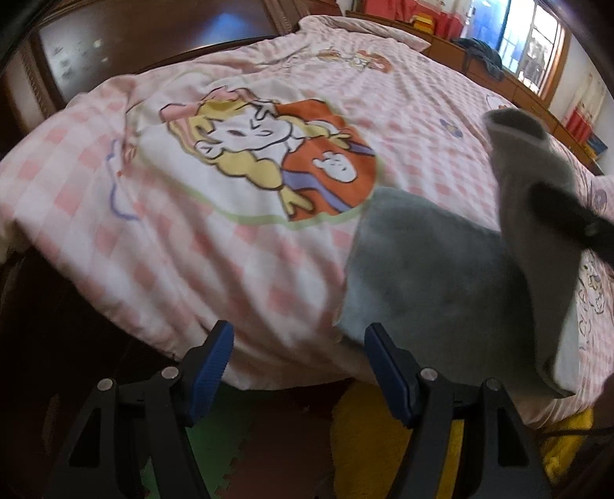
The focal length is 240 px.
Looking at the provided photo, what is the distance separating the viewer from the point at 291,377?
18.1 centimetres

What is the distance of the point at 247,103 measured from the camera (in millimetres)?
264

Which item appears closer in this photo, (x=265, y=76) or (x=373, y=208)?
(x=373, y=208)

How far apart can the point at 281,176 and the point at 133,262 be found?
0.444ft

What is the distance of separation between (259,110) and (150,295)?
0.250m

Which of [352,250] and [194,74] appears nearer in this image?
[352,250]

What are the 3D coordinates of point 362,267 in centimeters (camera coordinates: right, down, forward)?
(3.9, 1.2, 16.3)

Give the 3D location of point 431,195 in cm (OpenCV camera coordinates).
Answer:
(13.0, -5.8, 22.2)

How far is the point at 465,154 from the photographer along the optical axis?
323mm

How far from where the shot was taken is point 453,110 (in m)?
0.454

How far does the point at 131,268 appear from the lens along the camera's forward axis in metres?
0.123

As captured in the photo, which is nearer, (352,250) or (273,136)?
(352,250)

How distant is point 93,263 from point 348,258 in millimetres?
166

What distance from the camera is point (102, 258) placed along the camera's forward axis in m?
0.102

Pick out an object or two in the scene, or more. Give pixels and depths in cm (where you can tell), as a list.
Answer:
- orange dress (308, 159): 22.0 cm
- dark bar (572, 227)
- bright window (537, 38)

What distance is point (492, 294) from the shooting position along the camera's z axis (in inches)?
6.36

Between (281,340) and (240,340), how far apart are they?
0.040 meters

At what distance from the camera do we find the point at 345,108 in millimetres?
297
